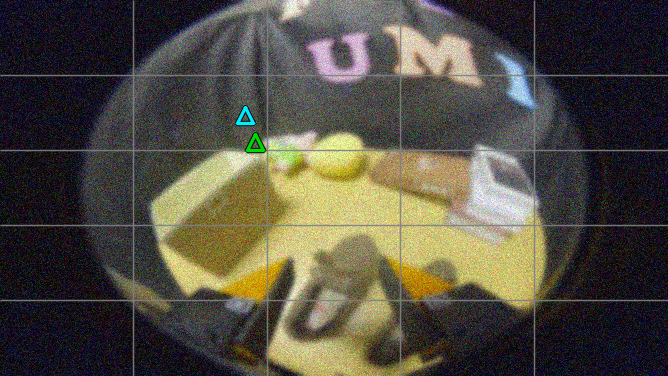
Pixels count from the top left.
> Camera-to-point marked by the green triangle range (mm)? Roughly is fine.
833 mm.
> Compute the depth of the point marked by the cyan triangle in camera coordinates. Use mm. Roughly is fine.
709 mm.
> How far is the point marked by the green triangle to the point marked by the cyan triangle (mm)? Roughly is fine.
188 mm.
